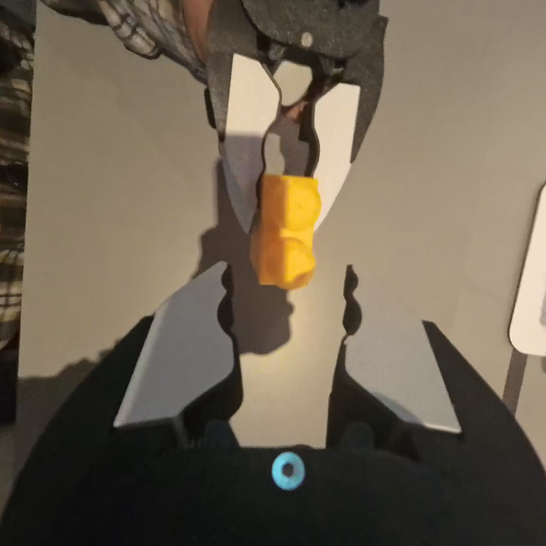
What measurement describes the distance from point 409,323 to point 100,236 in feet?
1.014

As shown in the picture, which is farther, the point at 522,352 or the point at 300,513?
the point at 522,352

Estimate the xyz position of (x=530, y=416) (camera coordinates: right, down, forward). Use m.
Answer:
(0.352, 0.197, 0.338)

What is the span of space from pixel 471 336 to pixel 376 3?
351 mm

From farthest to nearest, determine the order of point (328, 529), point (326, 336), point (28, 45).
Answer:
point (28, 45), point (326, 336), point (328, 529)

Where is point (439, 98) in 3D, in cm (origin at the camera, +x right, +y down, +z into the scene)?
(19.2, -20.1, 30.8)

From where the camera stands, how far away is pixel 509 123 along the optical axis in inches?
12.38

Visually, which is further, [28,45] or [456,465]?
[28,45]

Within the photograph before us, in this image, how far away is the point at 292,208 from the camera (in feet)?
0.442

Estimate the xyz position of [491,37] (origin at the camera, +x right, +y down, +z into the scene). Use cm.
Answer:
(25.3, -27.2, 30.8)

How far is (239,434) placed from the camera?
315 mm

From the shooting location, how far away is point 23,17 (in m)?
0.333

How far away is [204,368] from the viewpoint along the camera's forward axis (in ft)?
0.240

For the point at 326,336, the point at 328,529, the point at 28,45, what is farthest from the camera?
the point at 28,45

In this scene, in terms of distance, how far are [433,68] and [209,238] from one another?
1.045ft

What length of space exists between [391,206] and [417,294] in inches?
4.42

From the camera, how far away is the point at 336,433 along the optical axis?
0.316 metres

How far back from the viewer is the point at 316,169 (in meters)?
0.169

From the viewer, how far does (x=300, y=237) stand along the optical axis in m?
0.146

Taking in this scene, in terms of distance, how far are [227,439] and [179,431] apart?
0.013m

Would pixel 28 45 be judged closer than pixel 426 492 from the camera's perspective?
No

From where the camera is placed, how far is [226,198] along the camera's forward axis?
299 mm

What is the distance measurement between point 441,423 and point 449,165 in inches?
13.70
